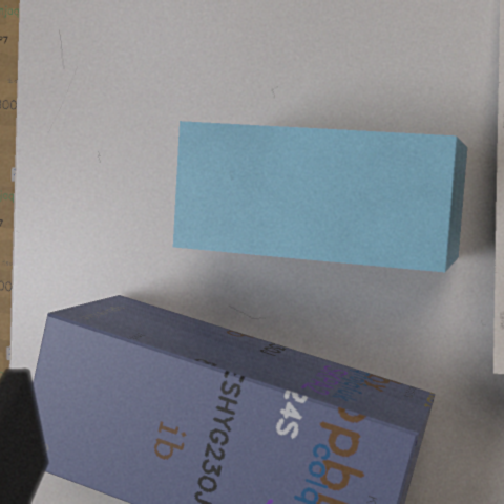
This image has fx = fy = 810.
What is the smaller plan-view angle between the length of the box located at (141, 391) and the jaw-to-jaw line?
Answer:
15 degrees
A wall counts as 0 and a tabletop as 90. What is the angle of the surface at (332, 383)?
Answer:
0 degrees
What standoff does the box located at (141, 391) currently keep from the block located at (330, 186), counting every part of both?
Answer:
31 millimeters
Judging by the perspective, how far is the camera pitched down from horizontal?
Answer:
71 degrees
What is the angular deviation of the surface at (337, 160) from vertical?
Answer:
90 degrees
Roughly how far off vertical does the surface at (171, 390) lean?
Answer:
90 degrees
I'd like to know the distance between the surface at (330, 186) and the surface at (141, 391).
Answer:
83 millimeters
